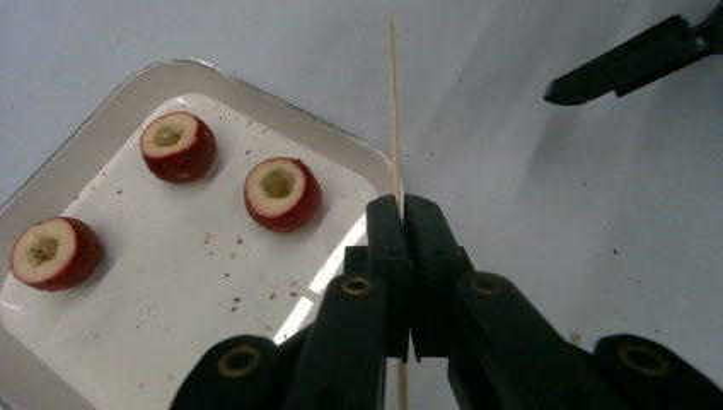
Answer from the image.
1. I'd like to know which is nearer the camera: pixel <676, 294> or pixel <416, 299>.
pixel <416, 299>
2. I'd like to know which is nearer the camera: pixel <41, 120> or pixel <191, 260>.
pixel <191, 260>
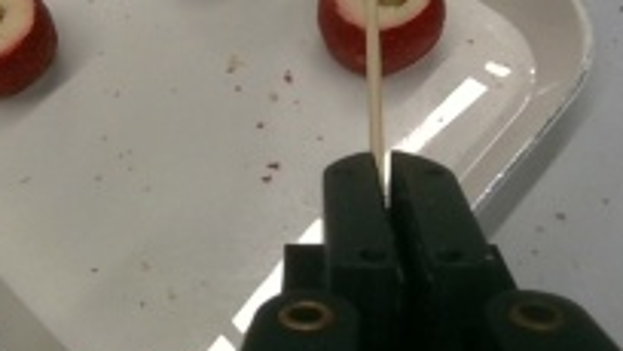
3. I'd like to know which is nearer the camera: pixel <456, 254> or pixel <224, 71>.
pixel <456, 254>
4. I'd like to know which is nearer the camera: pixel <172, 230> or pixel <590, 1>.
pixel <172, 230>
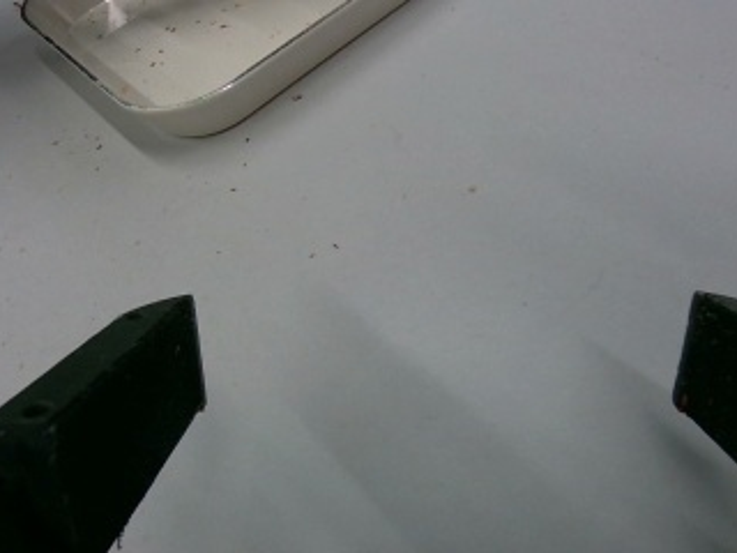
5. I'd like to know which is nearer the camera: pixel <342, 385> or pixel <540, 512>.
pixel <540, 512>
6. I'd like to know which is nearer the camera: pixel <705, 42> or pixel <544, 289>.
pixel <544, 289>
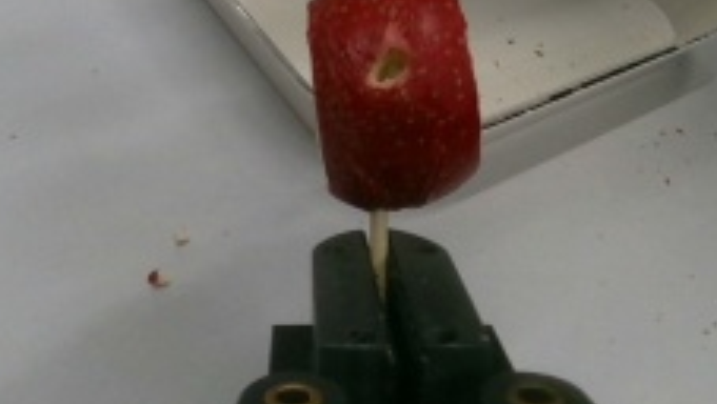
7. I'd like to know which is nearer the camera: pixel <418, 351> or pixel <582, 153>.
pixel <418, 351>
8. I'd like to know which is nearer the camera: pixel <674, 358> or pixel <222, 402>.
pixel <222, 402>
